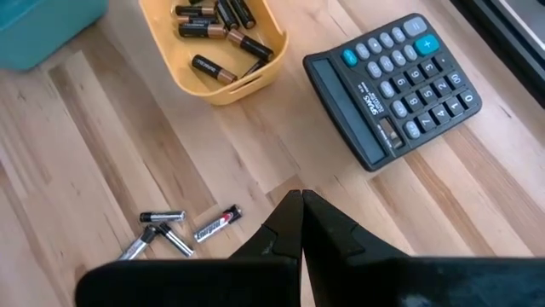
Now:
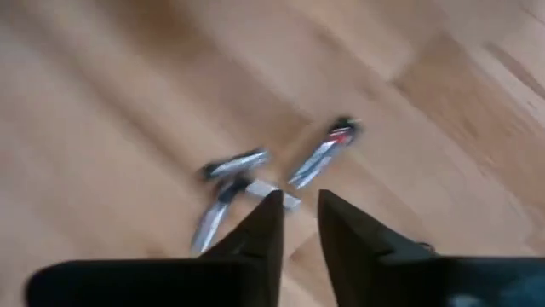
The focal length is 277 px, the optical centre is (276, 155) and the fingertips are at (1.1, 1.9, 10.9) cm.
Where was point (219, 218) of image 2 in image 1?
[139, 250]
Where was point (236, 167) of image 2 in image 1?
[162, 219]
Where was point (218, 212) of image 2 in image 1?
[140, 246]
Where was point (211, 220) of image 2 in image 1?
[134, 250]
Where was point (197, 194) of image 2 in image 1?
[131, 231]
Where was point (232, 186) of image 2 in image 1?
[155, 230]
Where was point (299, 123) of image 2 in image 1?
[209, 202]
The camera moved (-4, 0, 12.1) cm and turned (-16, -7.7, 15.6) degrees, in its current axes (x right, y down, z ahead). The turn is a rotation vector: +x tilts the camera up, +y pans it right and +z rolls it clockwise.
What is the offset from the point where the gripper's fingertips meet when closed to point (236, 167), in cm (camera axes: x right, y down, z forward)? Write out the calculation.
Same point in image 1: (162, 219)
Lens distortion: small, but there's too little parallax to triangulate reliably
Estimated depth ≈ 17.5 cm
Right of the camera = (x − centre x) × depth ÷ focal length = (236 − 276) × 17.5 ÷ 277 = -2.5 cm
Down from the camera = (y − centre y) × depth ÷ focal length = (167 − 155) × 17.5 ÷ 277 = 0.8 cm
From the fingertips = (right, down, depth) − fingertips = (-2.5, 0.8, 17.5) − (1.1, 1.9, 10.9) = (-3.6, -1.1, 6.6) cm
Would closing now pinch that exact spot? no
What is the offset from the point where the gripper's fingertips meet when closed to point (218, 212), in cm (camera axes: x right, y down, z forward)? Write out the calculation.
Same point in image 1: (140, 246)
Lens distortion: small
With the camera's turn undone = (140, 246) rotated by (16, 7.7, -15.6) degrees = (206, 189)
Shift in y = 189 − 212 = -23 px
Pixels from centre = 189 − 155 = 34 px
Depth = (focal length × move down − pixels from centre × move ahead) ÷ shift = (277 × 0 − 34 × 12.1) ÷ (-23) = (0 − 411.4) ÷ (-23) = -411.4 ÷ (-23) = 17.9 cm
Right of the camera = (x − centre x) × depth ÷ focal length = (218 − 276) × 17.9 ÷ 277 = -3.7 cm
Down from the camera = (y − centre y) × depth ÷ focal length = (212 − 155) × 17.9 ÷ 277 = 3.7 cm
From the fingertips = (right, down, depth) − fingertips = (-3.7, 3.7, 17.9) − (1.1, 1.9, 10.9) = (-4.8, 1.8, 7.0) cm
Would closing now pinch that exact spot? no
